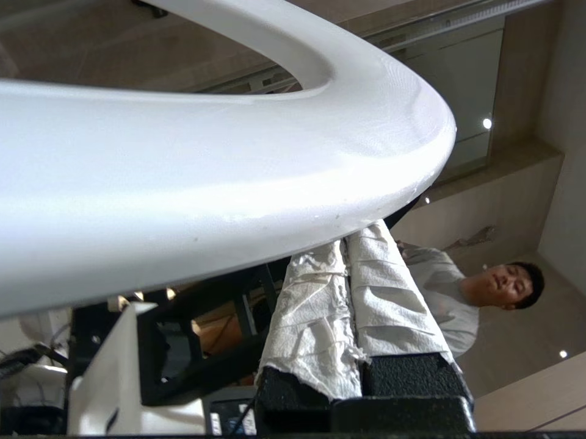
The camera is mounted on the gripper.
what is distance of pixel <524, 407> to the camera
Roughly 1065mm.
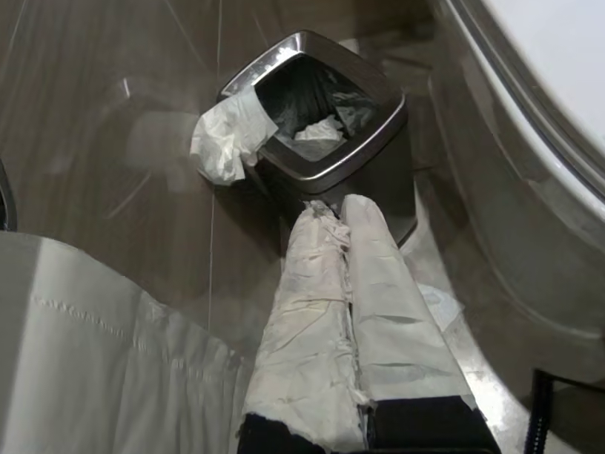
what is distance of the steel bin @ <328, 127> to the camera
Roughly 734mm.
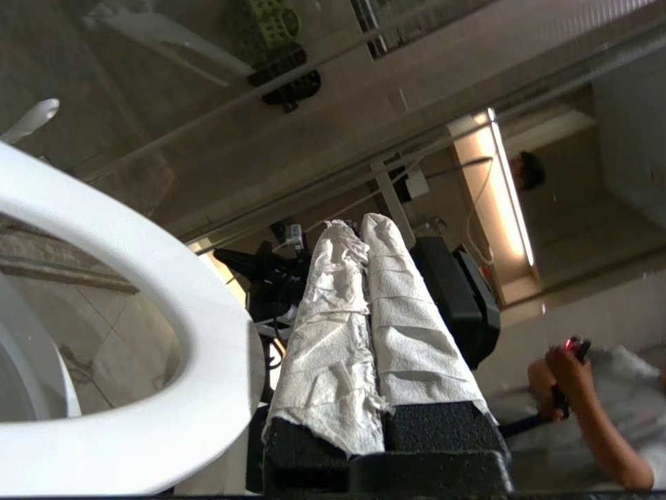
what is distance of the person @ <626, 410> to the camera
Roughly 1275mm.
